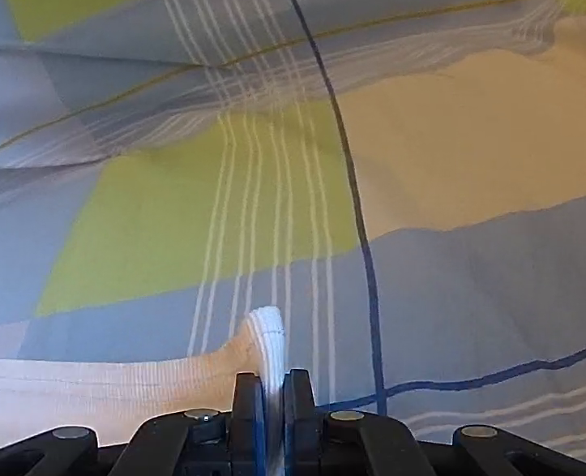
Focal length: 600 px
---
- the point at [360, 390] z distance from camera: 19 cm
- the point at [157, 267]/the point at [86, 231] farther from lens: the point at [86, 231]
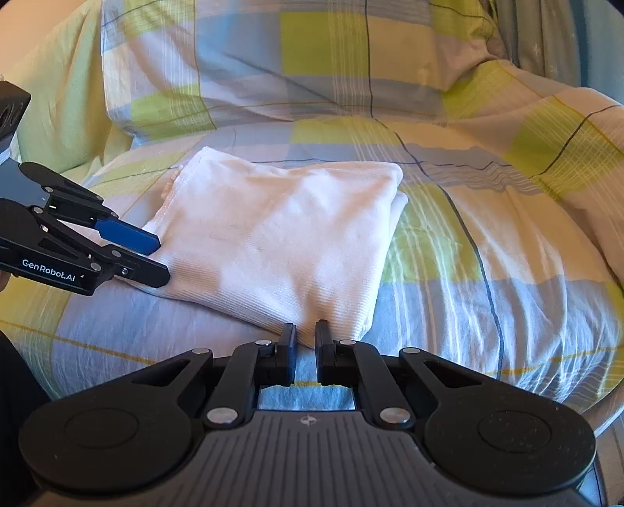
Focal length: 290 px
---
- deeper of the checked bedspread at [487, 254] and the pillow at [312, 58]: the pillow
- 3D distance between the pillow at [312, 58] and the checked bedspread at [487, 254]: 49 cm
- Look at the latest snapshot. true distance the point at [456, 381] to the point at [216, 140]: 50 cm
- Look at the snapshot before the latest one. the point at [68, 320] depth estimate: 27 cm
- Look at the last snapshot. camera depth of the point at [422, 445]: 5 cm
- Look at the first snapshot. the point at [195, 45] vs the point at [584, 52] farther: the point at [195, 45]
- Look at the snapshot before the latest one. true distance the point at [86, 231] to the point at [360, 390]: 21 cm
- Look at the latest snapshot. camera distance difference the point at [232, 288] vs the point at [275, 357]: 8 cm
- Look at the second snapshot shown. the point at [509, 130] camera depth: 34 cm
